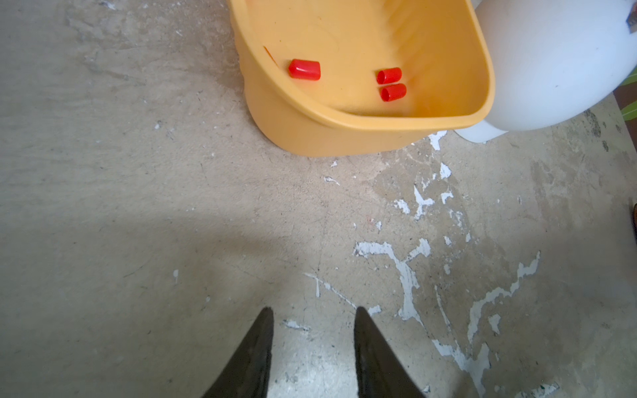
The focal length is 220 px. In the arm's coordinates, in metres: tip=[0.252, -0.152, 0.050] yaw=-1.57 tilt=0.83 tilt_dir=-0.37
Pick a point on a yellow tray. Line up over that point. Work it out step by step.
Yellow tray: at (330, 116)
Going straight down, the gripper lands at: (291, 306)
Offset right in the picture ~ -0.006 m (measured in the arm's xy plane; from this camera angle, the point appears right of the landing spot)
Offset up in the picture ~ 0.074 m
Picture right, in the arm's axes = (cos(yaw), sin(yaw)) = (cos(-1.57), sin(-1.57)) = (0.001, -1.000)
Picture up, in the arm's axes = (-sin(yaw), cos(yaw)) = (1.000, 0.001)
Move = offset right * picture right + offset up * picture up = -0.006 * (0.001, -1.000) + 0.074 * (1.000, 0.001) = (0.074, 0.006) m
Target = tip + move = (0.252, -0.152) + (0.074, 0.006) = (0.326, -0.146) m
Distance to move = sqrt(0.074**2 + 0.006**2) = 0.074 m
Lined up to begin with (within 0.02 m)? 0.074 >= 0.02, so no
